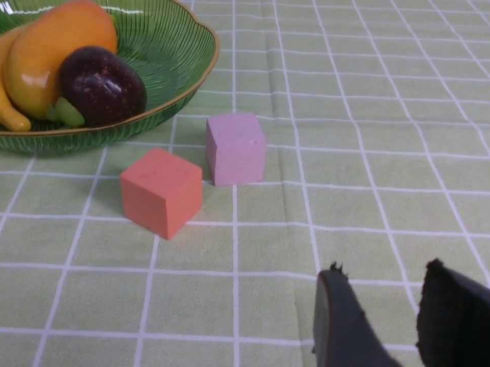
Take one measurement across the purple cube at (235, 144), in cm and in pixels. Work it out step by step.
True size ~ 4.9 cm
Edge pixels: (233, 113), (239, 184)
Size in pixels = sqrt((239 - 233)**2 + (184 - 113)**2) = 71 px
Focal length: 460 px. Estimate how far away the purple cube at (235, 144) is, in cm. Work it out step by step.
Depth = focal length * true size / size in pixels = 460 * 4.9 / 71 = 31.7 cm
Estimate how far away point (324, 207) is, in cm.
30.6
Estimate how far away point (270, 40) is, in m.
0.482
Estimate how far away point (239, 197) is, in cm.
31.1
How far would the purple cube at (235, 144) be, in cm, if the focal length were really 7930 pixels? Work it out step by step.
Depth = focal length * true size / size in pixels = 7930 * 4.9 / 71 = 547.3 cm
